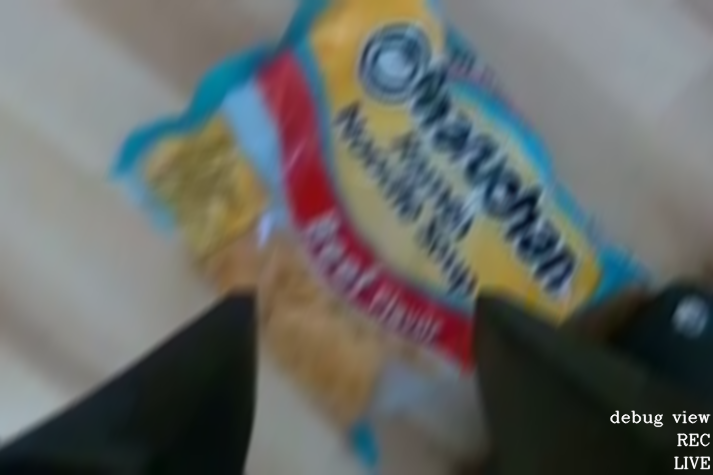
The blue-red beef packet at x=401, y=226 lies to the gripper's right.
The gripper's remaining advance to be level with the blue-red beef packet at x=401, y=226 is three inches.
